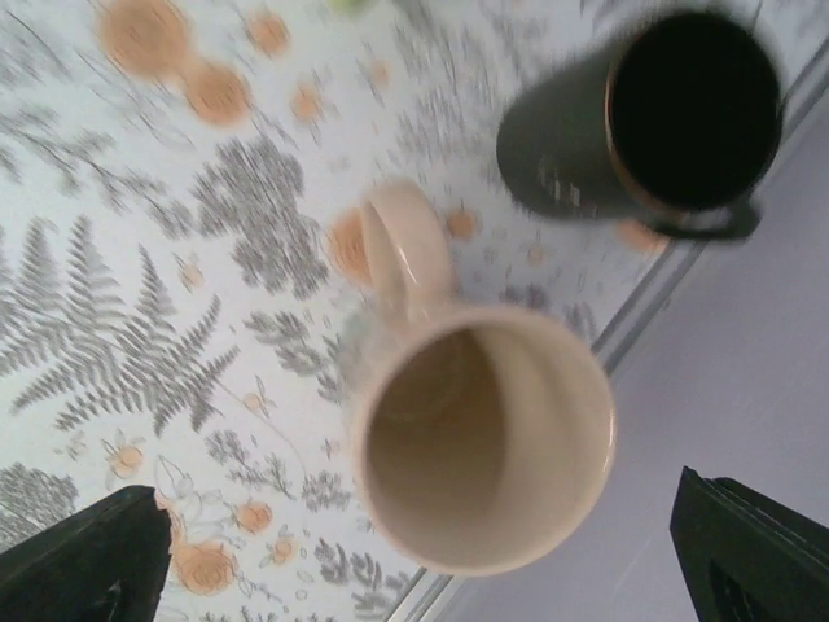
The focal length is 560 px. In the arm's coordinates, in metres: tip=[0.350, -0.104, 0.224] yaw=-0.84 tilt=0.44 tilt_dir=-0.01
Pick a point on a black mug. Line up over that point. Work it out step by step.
Black mug: at (647, 117)
Spot straight below the gripper: (357, 395)
Offset right in the picture ~ 0.159 m
Offset up in the picture ~ 0.107 m
Picture right, in the arm's axes = (cos(yaw), sin(yaw)) = (cos(-0.84), sin(-0.84)) = (0.667, -0.745)
Picture up, in the arm's axes = (-sin(yaw), cos(yaw)) = (0.745, 0.667)
Move = offset right * picture right + offset up * picture up = 0.159 * (0.667, -0.745) + 0.107 * (0.745, 0.667) = (0.186, -0.047) m
New position = tip + move = (0.350, -0.104) + (0.186, -0.047) = (0.536, -0.151) m
Distance to move = sqrt(0.186**2 + (-0.047)**2) = 0.192 m
Already lined up (within 0.02 m)? 0.192 >= 0.02, so no
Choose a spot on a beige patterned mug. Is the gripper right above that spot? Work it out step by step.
Beige patterned mug: at (478, 433)
Spot straight below the gripper: (357, 395)
Offset right in the picture ~ 0.067 m
Offset up in the picture ~ -0.042 m
Picture right, in the arm's axes = (cos(yaw), sin(yaw)) = (cos(-0.84), sin(-0.84)) = (0.667, -0.745)
Picture up, in the arm's axes = (-sin(yaw), cos(yaw)) = (0.745, 0.667)
Move = offset right * picture right + offset up * picture up = 0.067 * (0.667, -0.745) + (-0.042) * (0.745, 0.667) = (0.013, -0.078) m
New position = tip + move = (0.350, -0.104) + (0.013, -0.078) = (0.363, -0.182) m
Distance to move = sqrt(0.013**2 + (-0.078)**2) = 0.079 m
Lined up (within 0.02 m)? 0.079 >= 0.02, so no
